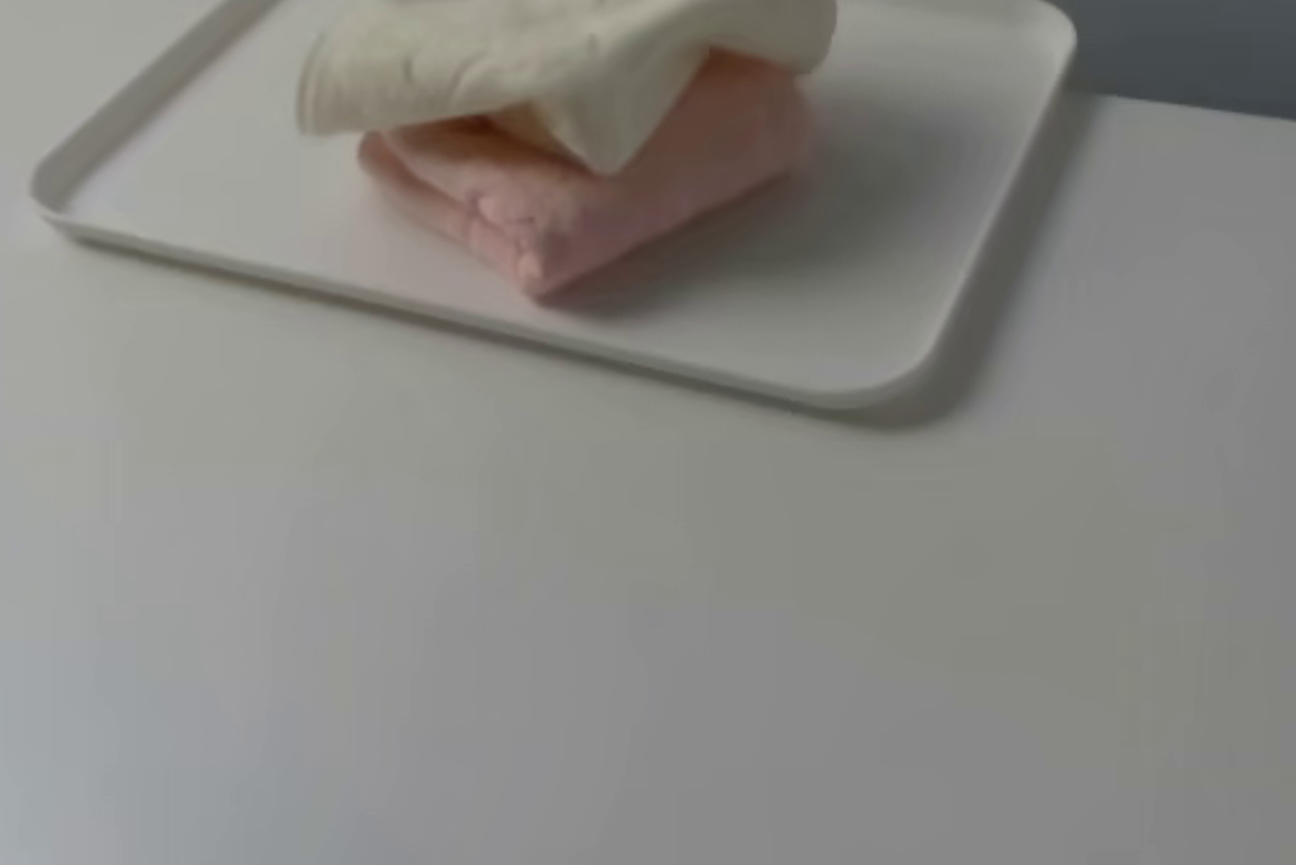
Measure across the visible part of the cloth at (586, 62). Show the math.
Actual size ~ 17.6 cm
Endpoints: (307, 62), (820, 62)
Size in pixels = 820 - 307 = 513 px
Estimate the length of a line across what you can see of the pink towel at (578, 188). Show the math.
Actual size ~ 14.9 cm
Endpoints: (419, 224), (810, 136)
Size in pixels = sqrt((810 - 419)**2 + (224 - 136)**2) = 401 px
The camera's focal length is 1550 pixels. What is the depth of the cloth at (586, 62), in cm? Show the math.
Depth = focal length * actual size / size in pixels = 1550 * 17.6 / 513 = 53.2 cm
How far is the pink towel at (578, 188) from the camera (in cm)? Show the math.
Depth = focal length * actual size / size in pixels = 1550 * 14.9 / 401 = 57.6 cm
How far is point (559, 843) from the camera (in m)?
0.421
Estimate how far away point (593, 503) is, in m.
0.497
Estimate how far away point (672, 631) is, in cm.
46.5
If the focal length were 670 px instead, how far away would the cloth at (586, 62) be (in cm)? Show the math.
Depth = focal length * actual size / size in pixels = 670 * 17.6 / 513 = 23.0 cm
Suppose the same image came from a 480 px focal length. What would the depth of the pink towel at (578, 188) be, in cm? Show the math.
Depth = focal length * actual size / size in pixels = 480 * 14.9 / 401 = 17.8 cm
